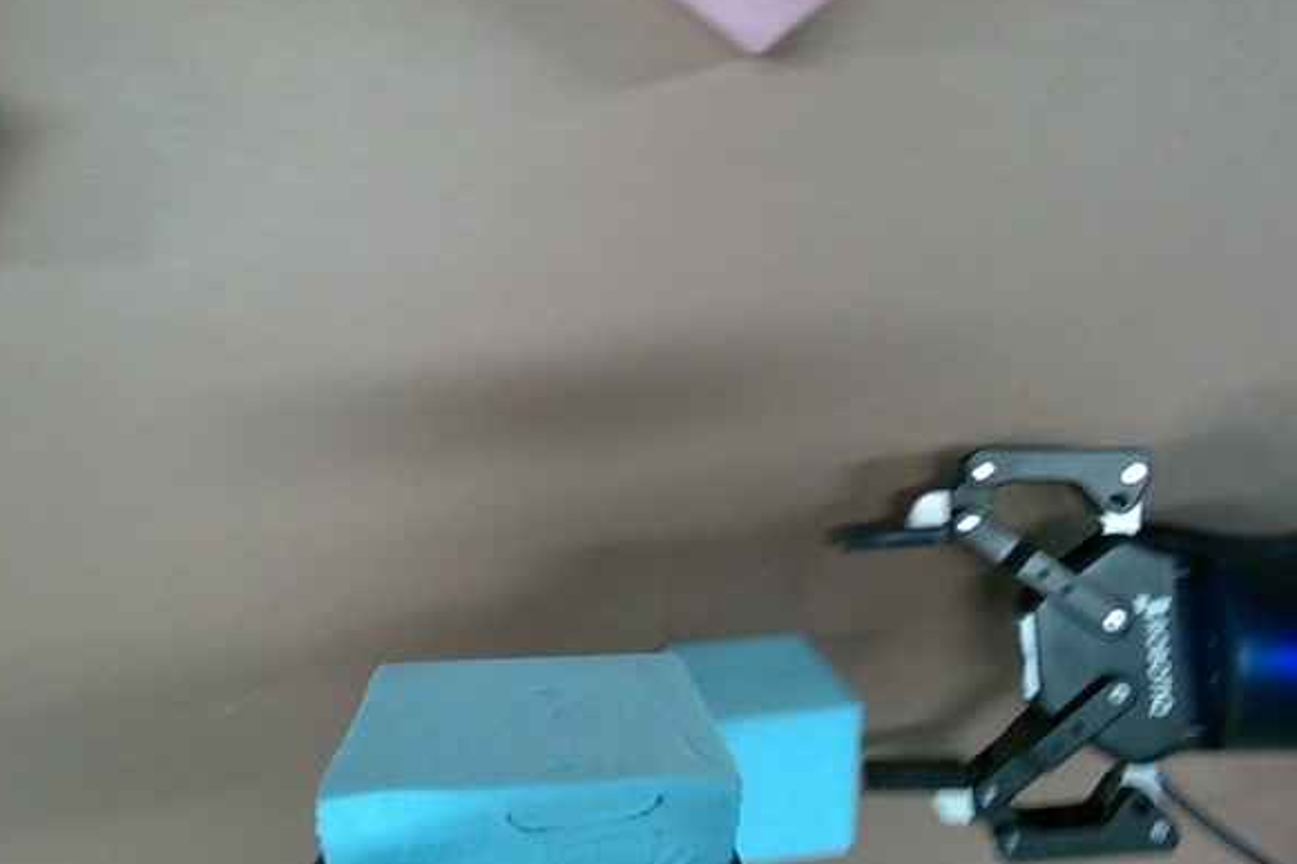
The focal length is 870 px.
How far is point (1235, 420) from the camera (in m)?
0.362
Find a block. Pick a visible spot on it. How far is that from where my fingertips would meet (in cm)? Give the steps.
Where the fingertips would meet: at (535, 859), depth ~ 16.4 cm
Block: at (789, 717), depth ~ 28.7 cm
Ahead = object depth - fingertip depth = 28.7 - 16.4 = 12.3 cm
Right of the fingertips ~ 7.7 cm
Down from the fingertips ~ -0.1 cm
Distance = sqrt(ahead**2 + right**2 + down**2) = sqrt(12.3**2 + 7.7**2 + (-0.1)**2) = 14.5 cm
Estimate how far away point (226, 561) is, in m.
0.311
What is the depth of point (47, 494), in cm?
29.4
